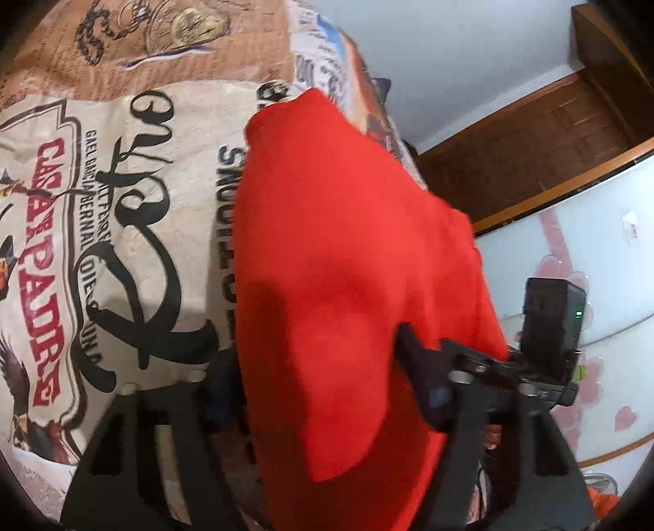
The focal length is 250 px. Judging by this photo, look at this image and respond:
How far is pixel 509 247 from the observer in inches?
38.13

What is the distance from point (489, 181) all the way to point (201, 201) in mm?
1917

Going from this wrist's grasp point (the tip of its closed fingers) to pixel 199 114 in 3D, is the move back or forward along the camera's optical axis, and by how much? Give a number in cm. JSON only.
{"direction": "forward", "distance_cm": 4.6}

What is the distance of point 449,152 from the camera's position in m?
1.714

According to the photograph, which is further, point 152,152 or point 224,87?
point 224,87

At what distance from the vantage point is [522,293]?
2.943ft

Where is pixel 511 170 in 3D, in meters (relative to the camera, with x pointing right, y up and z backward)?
(1.306, 0.656, -1.332)

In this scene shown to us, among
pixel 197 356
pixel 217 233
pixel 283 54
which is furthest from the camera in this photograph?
pixel 283 54

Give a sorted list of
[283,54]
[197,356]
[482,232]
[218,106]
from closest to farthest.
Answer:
[197,356] → [218,106] → [283,54] → [482,232]

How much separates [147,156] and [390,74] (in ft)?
4.945

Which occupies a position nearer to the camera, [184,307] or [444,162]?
[184,307]

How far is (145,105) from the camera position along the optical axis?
159 millimetres

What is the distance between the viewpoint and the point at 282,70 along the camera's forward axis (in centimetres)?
21.1

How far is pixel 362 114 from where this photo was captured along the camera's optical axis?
0.369 meters

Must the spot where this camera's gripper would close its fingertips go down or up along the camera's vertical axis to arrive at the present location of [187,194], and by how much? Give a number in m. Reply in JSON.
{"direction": "up", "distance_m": 0.077}

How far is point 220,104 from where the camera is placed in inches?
7.23

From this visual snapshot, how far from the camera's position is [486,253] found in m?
1.066

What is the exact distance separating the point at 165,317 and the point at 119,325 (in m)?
0.030

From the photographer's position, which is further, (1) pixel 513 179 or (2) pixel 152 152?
(1) pixel 513 179

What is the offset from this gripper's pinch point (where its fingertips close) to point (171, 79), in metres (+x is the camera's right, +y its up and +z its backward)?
(-0.160, 0.224, -0.035)

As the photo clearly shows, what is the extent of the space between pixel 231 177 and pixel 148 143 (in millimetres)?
105

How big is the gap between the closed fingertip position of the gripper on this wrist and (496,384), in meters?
0.132

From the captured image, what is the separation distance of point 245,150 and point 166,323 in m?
0.132

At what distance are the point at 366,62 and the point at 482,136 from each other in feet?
3.543

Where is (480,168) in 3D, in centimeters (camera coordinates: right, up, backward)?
(114.0, 71.2, -152.1)

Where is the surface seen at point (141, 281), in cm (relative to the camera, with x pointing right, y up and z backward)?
(-10.0, -1.0, -10.8)

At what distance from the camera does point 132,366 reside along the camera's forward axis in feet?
0.288
